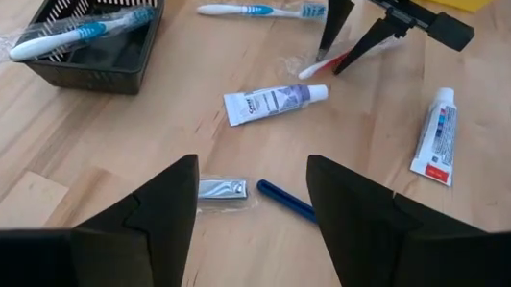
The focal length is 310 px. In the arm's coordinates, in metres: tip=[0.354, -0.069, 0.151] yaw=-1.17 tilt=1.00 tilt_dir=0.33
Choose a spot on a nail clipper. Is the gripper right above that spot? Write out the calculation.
Nail clipper: at (224, 190)
Where the gripper would land: (218, 266)
Gap right in the picture ≈ 0.003 m
Gap up in the picture ≈ 0.052 m
Picture right, in the arm's axes = (cos(yaw), sin(yaw)) = (cos(-1.17), sin(-1.17)) = (0.390, -0.921)
Picture up, in the arm's axes = (-sin(yaw), cos(yaw)) = (0.921, 0.390)
Move = gap right · picture right + gap up · picture up = 0.003 · (0.390, -0.921) + 0.052 · (0.921, 0.390) = (0.049, 0.018) m
Goal = tip + move = (0.354, -0.069) + (0.049, 0.018) = (0.403, -0.051) m
Length of the move = √(0.049² + 0.018²) = 0.052 m
Lined up (within 0.02 m)? 0.052 ≥ 0.02, so no
